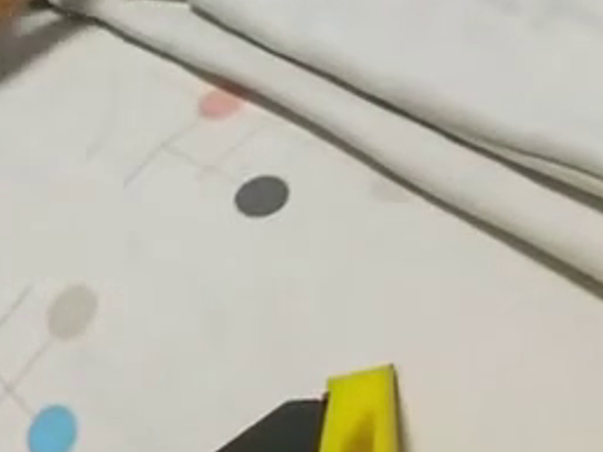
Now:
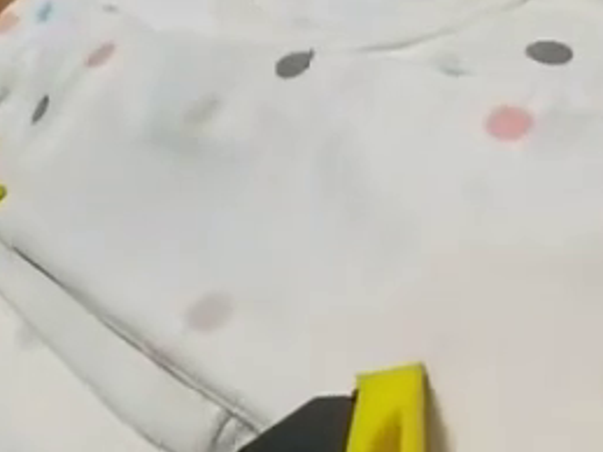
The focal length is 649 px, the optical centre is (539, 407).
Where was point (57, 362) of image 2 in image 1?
[465, 223]
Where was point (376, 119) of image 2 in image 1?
out of view
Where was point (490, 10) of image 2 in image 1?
out of view
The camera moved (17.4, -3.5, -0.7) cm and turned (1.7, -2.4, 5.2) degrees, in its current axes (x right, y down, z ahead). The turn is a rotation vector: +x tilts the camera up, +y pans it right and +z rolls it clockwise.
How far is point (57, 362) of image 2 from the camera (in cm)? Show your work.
Same point in image 1: (465, 223)
Lens distortion: too large to triangulate
Depth ≈ 22.0 cm
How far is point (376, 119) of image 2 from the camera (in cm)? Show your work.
Same point in image 1: out of view, so can't triangulate
Depth ≈ 25.8 cm
